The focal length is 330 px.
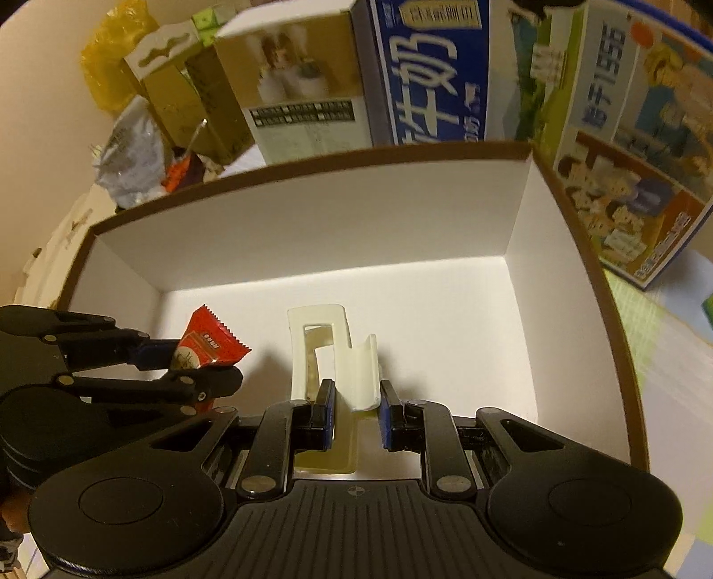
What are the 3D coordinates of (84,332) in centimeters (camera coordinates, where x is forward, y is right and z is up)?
(13.5, -14.6, -1.3)

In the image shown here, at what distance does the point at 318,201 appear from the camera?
0.685ft

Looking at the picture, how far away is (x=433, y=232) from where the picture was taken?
236 mm

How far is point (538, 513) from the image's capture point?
0.044m

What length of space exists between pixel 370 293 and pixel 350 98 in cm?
17.8

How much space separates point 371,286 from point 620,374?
0.196 metres

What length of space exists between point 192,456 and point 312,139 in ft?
1.062

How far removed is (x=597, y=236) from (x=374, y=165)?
195 millimetres

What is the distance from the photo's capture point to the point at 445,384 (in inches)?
8.80

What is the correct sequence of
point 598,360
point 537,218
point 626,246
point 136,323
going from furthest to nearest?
point 136,323
point 626,246
point 537,218
point 598,360

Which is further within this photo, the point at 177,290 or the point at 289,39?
the point at 177,290

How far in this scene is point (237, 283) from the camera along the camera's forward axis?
0.293 m

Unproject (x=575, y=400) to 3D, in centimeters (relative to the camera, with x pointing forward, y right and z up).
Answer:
(14.5, 11.8, -5.0)

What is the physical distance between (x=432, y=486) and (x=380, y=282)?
0.219 metres

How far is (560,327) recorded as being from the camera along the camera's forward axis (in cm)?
16.6

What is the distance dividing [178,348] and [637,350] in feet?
1.116

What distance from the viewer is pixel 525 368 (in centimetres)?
21.6

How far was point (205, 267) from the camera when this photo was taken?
0.271 m

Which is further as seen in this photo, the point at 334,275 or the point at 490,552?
the point at 334,275

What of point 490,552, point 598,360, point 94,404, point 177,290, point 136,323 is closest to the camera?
point 490,552

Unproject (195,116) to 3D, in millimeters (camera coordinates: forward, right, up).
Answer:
(787, -473, 569)

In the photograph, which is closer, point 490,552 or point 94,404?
point 490,552

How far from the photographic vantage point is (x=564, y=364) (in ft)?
0.526
